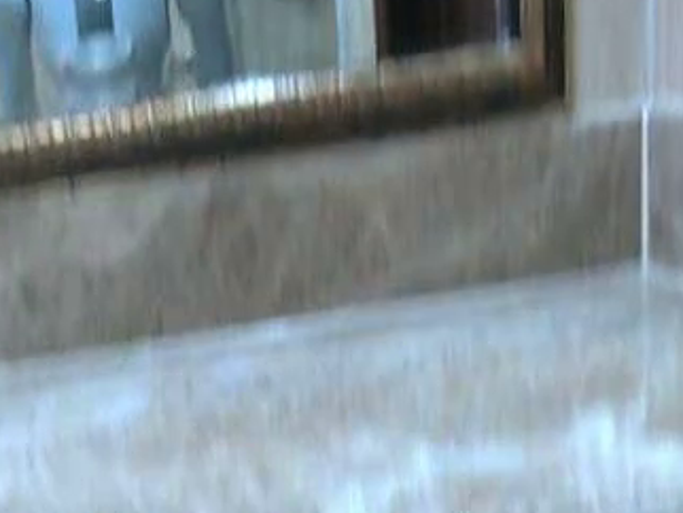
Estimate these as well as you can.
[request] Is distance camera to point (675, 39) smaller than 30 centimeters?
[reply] No.
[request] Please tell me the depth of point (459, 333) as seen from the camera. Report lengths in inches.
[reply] About 23.5 inches.
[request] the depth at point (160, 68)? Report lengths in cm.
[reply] About 146.3 centimeters.
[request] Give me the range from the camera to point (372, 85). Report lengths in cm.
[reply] About 65.2 centimeters.
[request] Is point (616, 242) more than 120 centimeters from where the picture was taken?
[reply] No.
